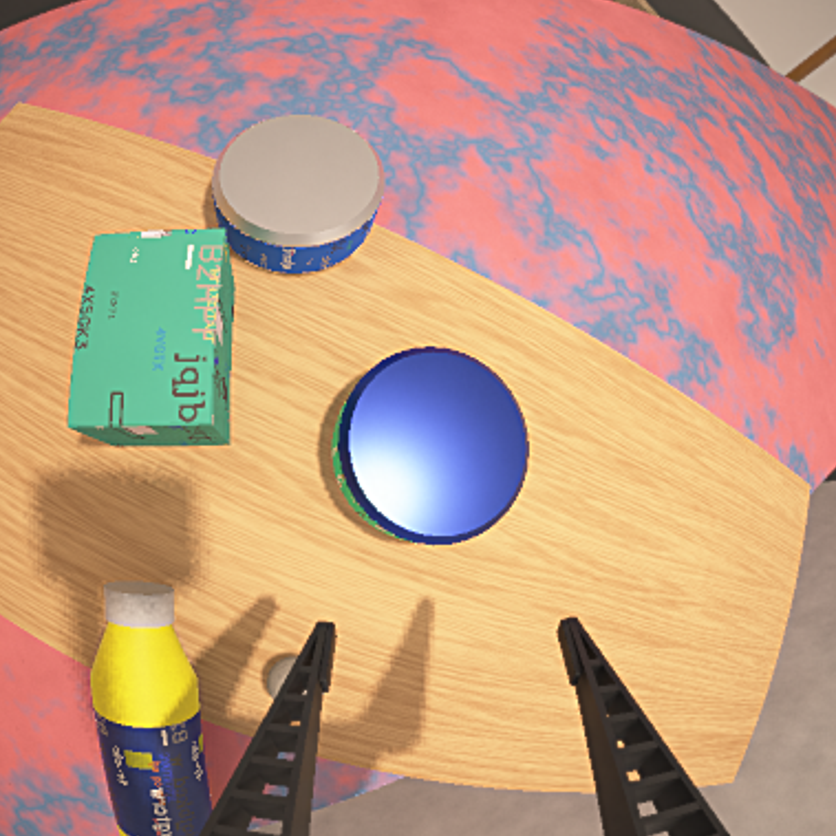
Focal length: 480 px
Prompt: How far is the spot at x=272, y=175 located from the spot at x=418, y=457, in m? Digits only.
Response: 0.15

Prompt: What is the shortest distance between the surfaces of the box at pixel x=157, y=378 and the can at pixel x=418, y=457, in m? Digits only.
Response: 0.05

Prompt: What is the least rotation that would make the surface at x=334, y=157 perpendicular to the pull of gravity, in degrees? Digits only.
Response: 0

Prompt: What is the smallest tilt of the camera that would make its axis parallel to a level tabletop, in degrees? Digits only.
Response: 71

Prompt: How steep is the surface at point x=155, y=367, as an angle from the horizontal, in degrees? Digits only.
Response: 0

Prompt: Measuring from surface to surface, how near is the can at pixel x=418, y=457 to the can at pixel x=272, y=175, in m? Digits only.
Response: 0.06

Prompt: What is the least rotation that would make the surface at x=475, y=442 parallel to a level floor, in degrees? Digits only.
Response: 0

